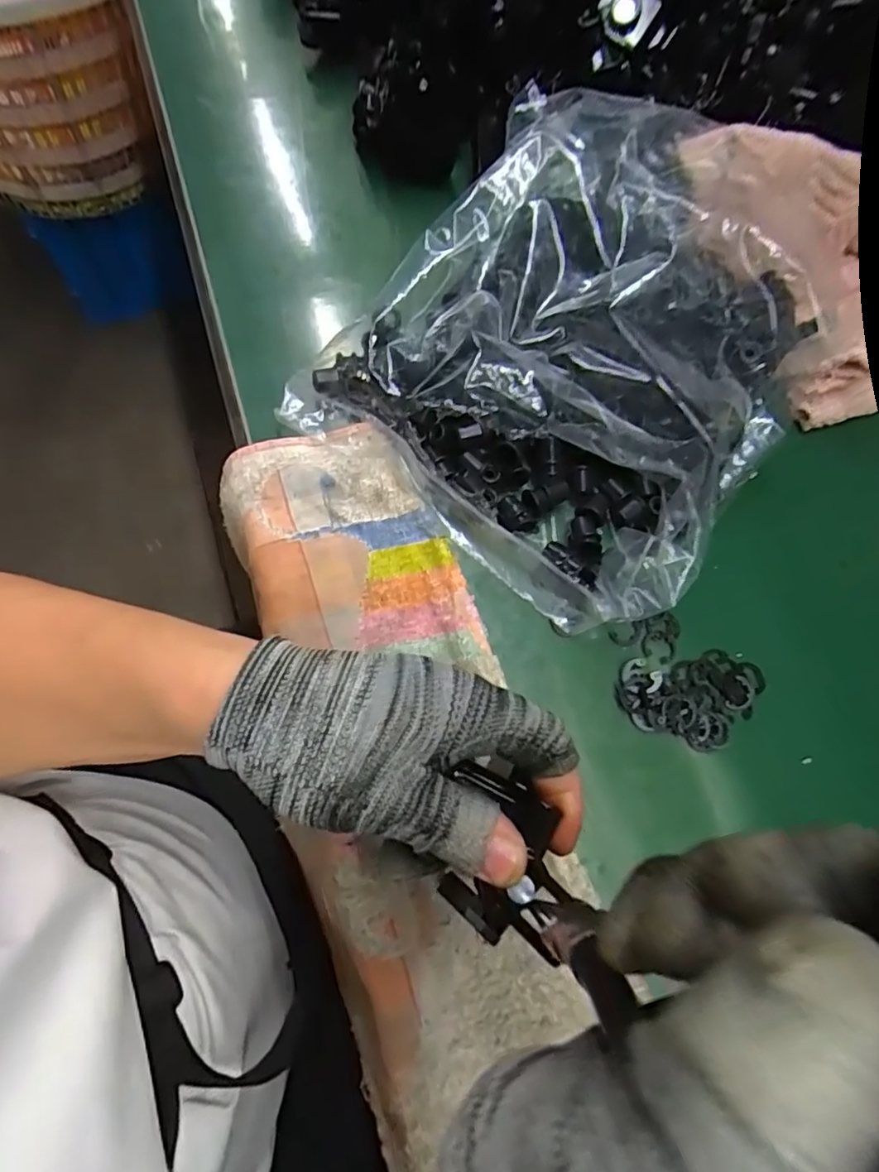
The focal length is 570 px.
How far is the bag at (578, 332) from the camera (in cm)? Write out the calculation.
Edges: (704, 125), (425, 500)
Real size: about 26.9 cm
Size in the image = sqrt((704 - 425)^2 + (500 - 125)^2) = 467 px
Distance from the camera = focal length * real size / size in the image = 570 * 26.9 / 467 = 32.8 cm
